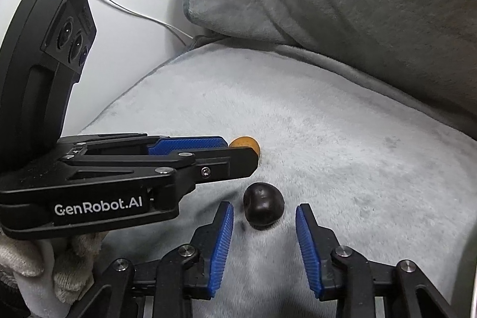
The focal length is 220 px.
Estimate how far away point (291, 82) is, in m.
0.23
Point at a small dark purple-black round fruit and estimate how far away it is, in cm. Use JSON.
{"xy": [263, 201], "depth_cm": 12.7}
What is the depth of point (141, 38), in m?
0.29
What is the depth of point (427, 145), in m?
0.15
